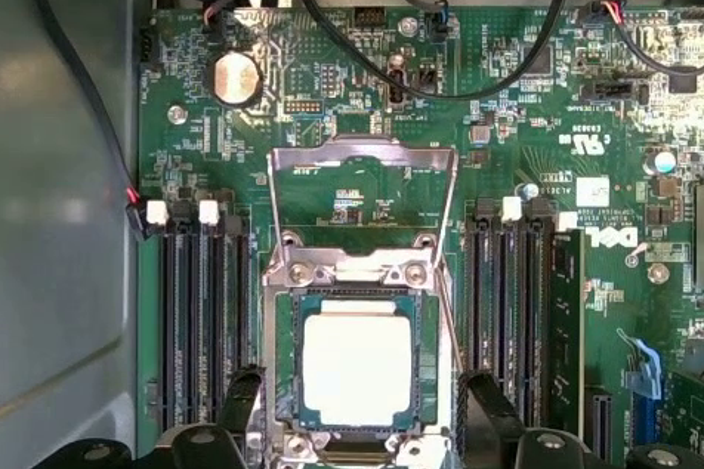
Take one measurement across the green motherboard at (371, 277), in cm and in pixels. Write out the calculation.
Real size ≈ 22.9 cm
Opposite edges: (140, 276), (702, 279)
Apparent size = √((702 - 140)² + (279 - 276)²) = 562 px
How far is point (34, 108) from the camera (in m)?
0.166
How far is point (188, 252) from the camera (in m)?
0.239
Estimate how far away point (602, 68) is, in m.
0.236
